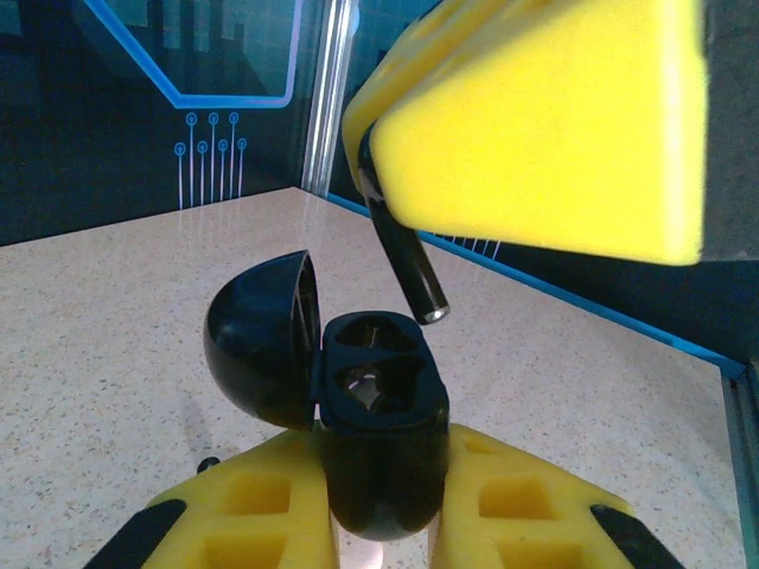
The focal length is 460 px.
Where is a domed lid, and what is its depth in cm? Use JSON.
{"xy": [255, 344], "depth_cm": 6.2}
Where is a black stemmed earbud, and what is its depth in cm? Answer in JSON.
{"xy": [409, 267], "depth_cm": 7.3}
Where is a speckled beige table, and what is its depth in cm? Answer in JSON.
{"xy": [119, 308], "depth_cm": 43.2}
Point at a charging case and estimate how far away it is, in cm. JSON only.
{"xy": [382, 439], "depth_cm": 6.1}
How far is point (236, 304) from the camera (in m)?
0.068
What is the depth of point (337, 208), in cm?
79.4
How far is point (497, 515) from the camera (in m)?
0.066
